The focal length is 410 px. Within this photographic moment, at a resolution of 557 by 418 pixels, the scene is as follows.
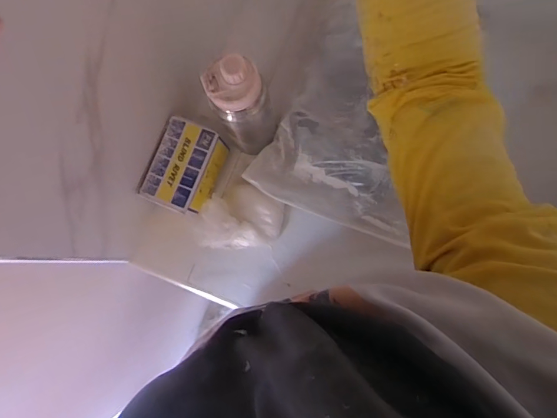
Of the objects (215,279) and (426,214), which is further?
(215,279)

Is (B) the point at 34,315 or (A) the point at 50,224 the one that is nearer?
(A) the point at 50,224

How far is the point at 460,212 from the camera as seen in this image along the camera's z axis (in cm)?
26.9

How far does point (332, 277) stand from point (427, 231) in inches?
15.50

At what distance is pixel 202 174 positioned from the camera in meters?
0.633

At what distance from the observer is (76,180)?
0.489 meters

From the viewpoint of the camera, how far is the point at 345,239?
2.121 feet

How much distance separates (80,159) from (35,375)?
0.513 m

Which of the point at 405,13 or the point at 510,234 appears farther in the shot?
the point at 405,13

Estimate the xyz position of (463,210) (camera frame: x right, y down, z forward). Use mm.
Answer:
(121, 1, 270)

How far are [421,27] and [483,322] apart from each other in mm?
225

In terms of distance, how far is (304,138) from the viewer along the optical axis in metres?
0.649

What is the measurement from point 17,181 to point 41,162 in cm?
3.1

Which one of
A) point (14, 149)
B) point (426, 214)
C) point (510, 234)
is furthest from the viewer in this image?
point (14, 149)

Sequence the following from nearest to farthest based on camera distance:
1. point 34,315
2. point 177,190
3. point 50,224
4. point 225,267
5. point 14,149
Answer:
point 14,149, point 50,224, point 177,190, point 225,267, point 34,315

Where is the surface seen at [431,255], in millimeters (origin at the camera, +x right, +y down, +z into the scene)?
(104, 31, 279)

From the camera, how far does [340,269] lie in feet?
2.165

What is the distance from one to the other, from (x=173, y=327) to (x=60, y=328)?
231mm

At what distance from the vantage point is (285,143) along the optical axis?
660mm

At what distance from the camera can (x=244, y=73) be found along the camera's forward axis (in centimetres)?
48.9

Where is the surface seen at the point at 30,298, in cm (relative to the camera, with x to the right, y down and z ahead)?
(-46.8, 16.9, 77.5)

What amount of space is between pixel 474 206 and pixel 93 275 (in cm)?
79.6

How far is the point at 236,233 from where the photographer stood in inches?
26.39
